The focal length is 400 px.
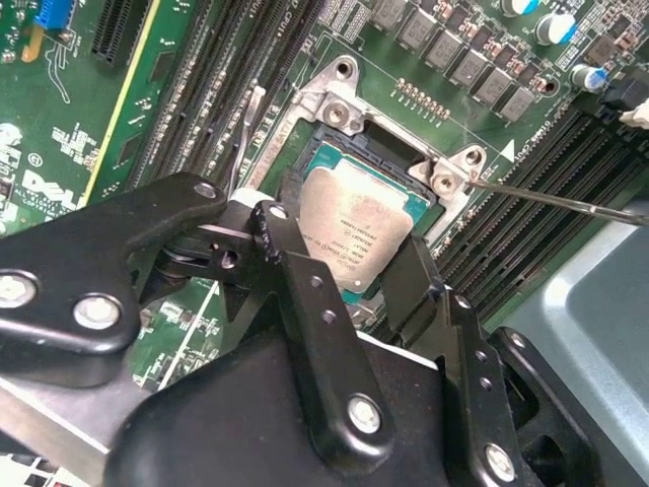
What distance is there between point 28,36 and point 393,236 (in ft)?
0.437

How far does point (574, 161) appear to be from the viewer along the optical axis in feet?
0.471

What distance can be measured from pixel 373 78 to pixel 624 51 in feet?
0.269

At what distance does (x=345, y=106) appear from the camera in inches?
5.28

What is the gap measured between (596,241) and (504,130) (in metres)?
0.065

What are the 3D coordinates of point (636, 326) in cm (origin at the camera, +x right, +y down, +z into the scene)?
(10.8, 2.9, 13.6)

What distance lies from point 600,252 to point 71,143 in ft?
0.694

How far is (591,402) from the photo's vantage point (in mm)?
134

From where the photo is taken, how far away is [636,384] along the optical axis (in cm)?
12.7

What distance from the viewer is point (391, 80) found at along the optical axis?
0.136m

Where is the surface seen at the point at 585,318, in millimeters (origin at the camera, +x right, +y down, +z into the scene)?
(102, 30, 154)

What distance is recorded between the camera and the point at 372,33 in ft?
0.424

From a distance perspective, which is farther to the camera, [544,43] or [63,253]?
[544,43]

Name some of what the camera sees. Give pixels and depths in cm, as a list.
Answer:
- cpu [360, 228]: 14.5 cm
- thin lever [568, 201]: 10.5 cm

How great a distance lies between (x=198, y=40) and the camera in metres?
0.129

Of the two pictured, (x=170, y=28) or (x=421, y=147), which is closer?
(x=170, y=28)

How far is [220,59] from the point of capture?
0.433ft
